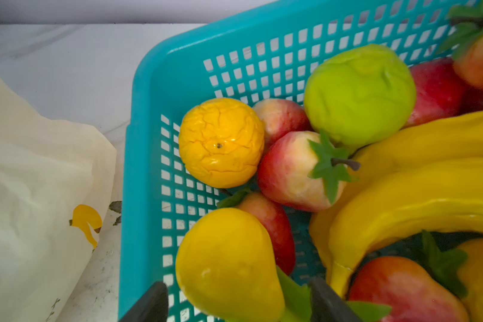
- sensor-to-green fruit near column 360, row 88 distance: 129 millimetres
- the yellow fruit near column 222, row 125 relative offset (hand frame): left 8 millimetres, up 52 millimetres, forward 79 millimetres
- lateral correction for the green fruit near column 360, row 88: right
- the green fruit near column 360, row 88 offset above or below gripper aim (wrist camera): up 75 millimetres
